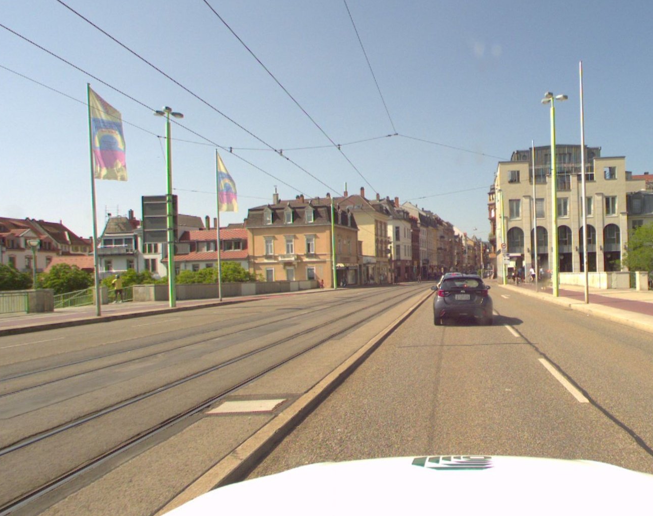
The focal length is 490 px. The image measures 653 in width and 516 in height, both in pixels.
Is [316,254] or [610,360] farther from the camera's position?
[316,254]

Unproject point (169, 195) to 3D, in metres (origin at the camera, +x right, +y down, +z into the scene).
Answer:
(-8.02, -3.32, 29.51)

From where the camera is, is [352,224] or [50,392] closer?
[50,392]

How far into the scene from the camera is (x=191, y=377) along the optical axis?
7.76 m

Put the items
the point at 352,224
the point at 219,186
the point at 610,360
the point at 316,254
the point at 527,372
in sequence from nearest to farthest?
the point at 527,372 → the point at 610,360 → the point at 219,186 → the point at 316,254 → the point at 352,224

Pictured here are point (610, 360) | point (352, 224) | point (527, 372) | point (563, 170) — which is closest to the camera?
point (527, 372)

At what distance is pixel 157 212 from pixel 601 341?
84.0 ft

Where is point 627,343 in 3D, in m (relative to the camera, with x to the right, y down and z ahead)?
(6.24, 1.77, 9.01)

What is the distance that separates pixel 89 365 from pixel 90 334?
26.6 feet

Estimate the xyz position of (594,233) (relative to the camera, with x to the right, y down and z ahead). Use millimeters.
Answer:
(31631, -2958, 52309)

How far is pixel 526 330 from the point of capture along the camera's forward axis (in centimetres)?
1191

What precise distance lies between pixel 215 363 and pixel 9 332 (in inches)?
516

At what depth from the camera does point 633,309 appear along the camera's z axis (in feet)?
47.0

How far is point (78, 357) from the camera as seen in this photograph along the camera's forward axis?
10969 mm

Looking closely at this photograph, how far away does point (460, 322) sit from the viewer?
14419 mm

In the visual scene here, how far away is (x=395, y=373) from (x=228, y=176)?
2938cm

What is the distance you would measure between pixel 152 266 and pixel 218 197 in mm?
41541

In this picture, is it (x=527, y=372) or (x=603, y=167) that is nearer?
(x=527, y=372)

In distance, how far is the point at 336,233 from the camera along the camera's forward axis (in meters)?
65.6

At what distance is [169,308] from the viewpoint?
28.9 m

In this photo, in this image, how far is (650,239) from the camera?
151ft

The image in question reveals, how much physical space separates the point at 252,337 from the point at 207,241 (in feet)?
196

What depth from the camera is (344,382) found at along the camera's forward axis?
700 centimetres
